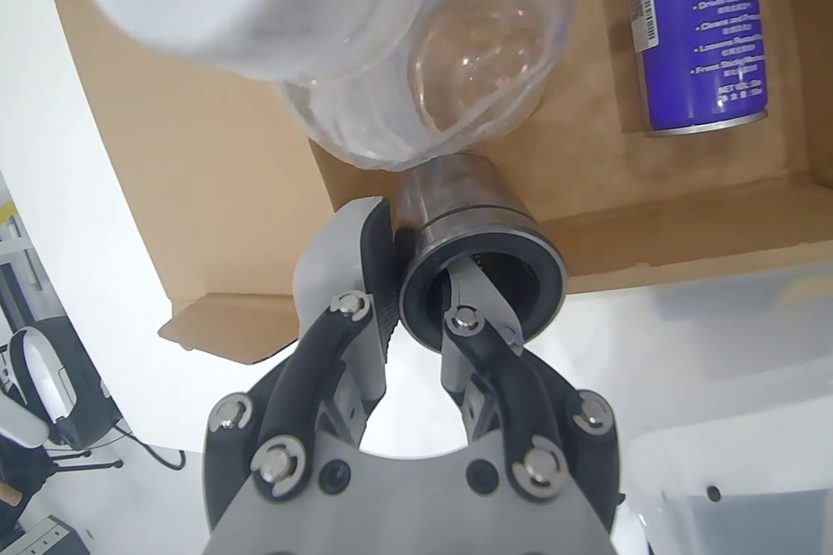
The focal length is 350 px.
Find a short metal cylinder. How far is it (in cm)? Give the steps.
Pixel: (453, 207)
Edges: (401, 257), (548, 240)
Size in the image = √((548 - 401)² + (257 - 240)²) = 148 px
True size ≈ 4.8 cm
Depth = focal length × true size / size in the image = 350 × 4.8 / 148 = 11.4 cm
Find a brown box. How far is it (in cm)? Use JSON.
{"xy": [227, 191], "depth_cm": 22.0}
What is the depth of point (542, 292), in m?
0.119
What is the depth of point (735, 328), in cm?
18.0
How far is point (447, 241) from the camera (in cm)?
10.9
